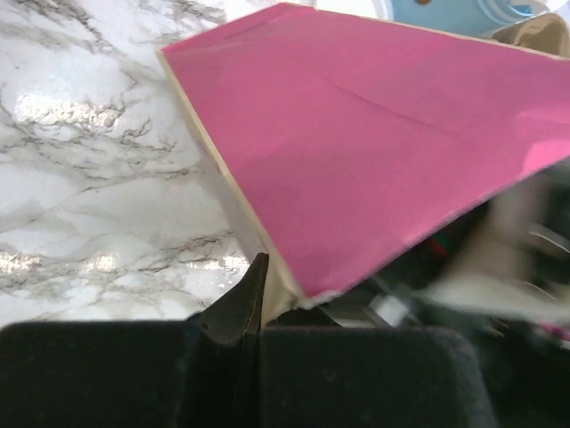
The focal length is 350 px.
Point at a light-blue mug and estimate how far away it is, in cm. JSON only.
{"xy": [476, 18], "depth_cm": 33.6}
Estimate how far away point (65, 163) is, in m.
0.315
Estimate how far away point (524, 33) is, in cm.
41.7
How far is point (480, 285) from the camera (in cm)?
12.0
